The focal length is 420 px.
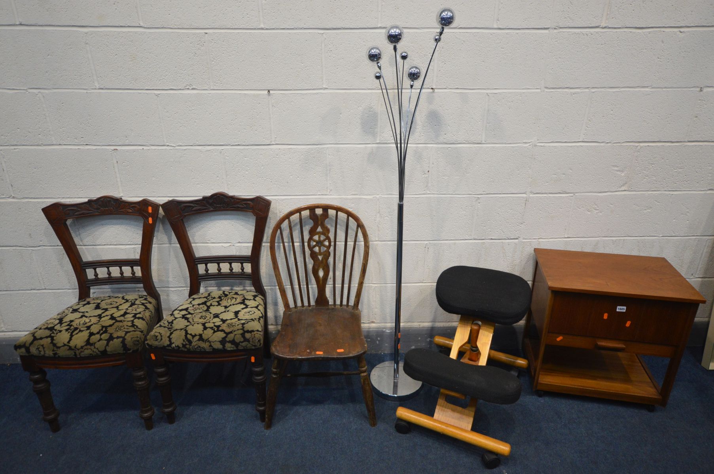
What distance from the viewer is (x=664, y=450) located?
1719mm

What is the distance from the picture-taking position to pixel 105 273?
211 centimetres

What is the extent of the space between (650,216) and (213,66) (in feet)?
7.19

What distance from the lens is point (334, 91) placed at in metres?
1.84

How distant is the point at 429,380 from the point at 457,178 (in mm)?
936

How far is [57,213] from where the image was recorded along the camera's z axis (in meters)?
1.91

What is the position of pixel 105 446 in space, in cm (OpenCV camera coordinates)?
(-107, 89, 177)

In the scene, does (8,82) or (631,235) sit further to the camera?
(631,235)

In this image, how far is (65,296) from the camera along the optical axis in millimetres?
2176

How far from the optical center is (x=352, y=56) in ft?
5.87

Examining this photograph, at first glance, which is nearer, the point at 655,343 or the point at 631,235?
the point at 655,343

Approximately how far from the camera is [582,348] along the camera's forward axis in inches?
86.7

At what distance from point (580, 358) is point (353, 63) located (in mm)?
1824

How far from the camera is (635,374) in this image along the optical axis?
2025 millimetres

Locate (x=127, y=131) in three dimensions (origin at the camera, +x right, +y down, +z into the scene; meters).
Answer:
(-1.03, -0.48, 1.88)

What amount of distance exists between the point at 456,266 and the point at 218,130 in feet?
4.33

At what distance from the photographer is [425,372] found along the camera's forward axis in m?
1.67

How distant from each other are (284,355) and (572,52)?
1776 mm

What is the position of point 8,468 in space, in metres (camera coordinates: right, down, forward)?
(-1.39, 0.93, 1.67)

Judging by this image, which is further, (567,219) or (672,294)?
(567,219)

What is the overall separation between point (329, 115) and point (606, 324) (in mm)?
1504
